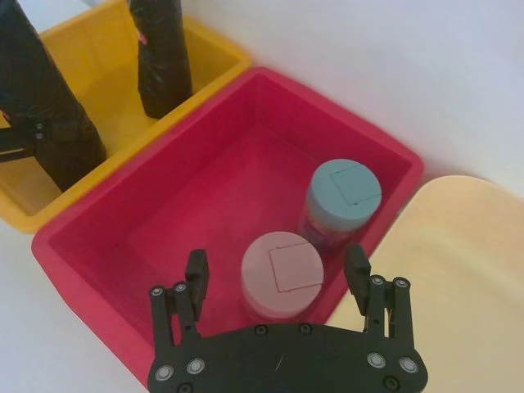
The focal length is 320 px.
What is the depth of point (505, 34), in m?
0.183
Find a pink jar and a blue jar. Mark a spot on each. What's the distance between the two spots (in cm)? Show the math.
Pink jar: pixel (282, 274), depth ≈ 19.0 cm
Blue jar: pixel (344, 192), depth ≈ 22.0 cm
Difference across the image ≈ 6.5 cm
Depth difference = 22.0 - 19.0 = 3.0 cm
Total distance = √(difference across the image² + depth difference²) = √(6.5² + 3.0²) = 7.2 cm
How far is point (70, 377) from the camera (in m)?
0.232
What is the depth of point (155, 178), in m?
0.261
